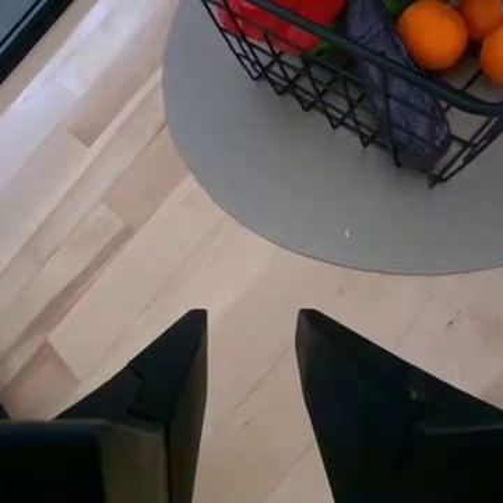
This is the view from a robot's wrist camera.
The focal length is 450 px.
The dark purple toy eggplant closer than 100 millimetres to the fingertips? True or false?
false

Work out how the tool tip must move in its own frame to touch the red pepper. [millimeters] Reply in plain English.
21 millimetres to the right, 92 millimetres up and 185 millimetres forward in the gripper frame.

